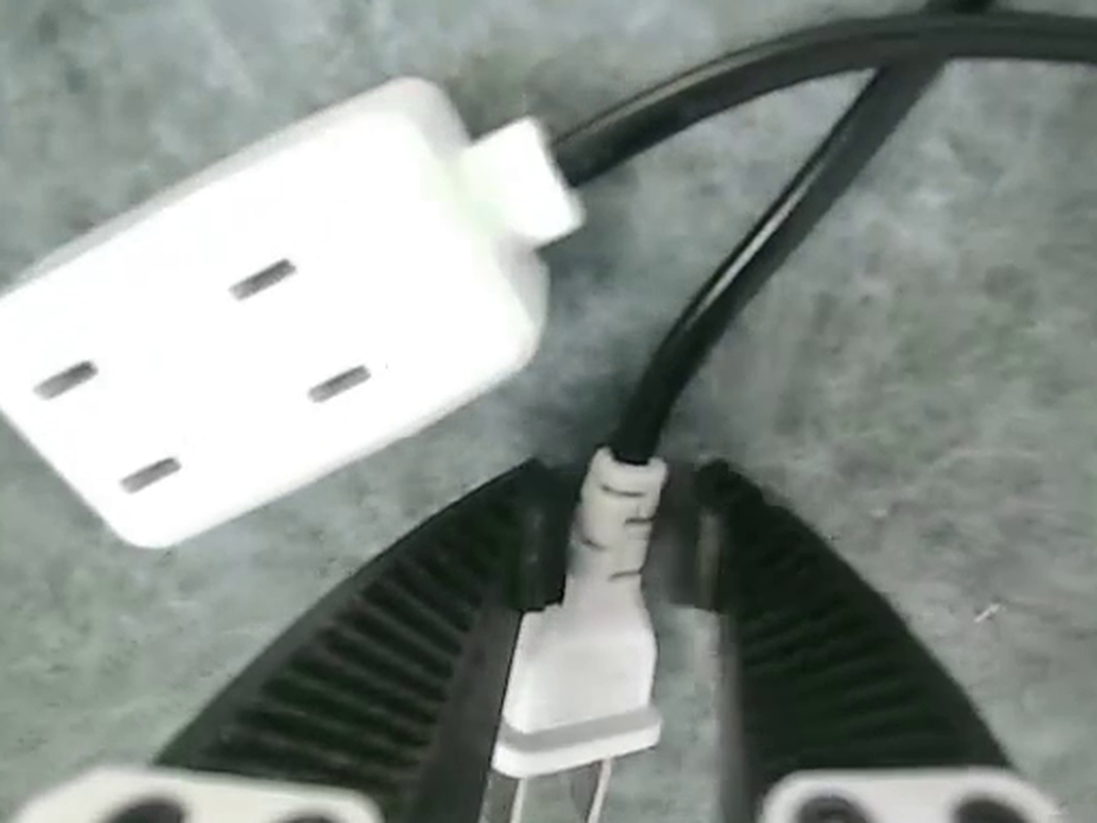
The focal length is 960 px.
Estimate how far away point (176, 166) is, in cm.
10.2
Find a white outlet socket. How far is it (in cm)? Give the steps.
Location: (264, 348)
Edge pixels: (35, 449), (553, 169)
Size in pixels = sqrt((553 - 35)^2 + (449 - 169)^2) = 589 px
Actual size: about 5.4 cm
Depth = focal length * actual size / size in pixels = 960 * 5.4 / 589 = 8.8 cm
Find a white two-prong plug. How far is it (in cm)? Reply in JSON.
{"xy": [581, 661], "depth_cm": 11.8}
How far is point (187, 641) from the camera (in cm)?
13.1
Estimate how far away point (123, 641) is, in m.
0.131
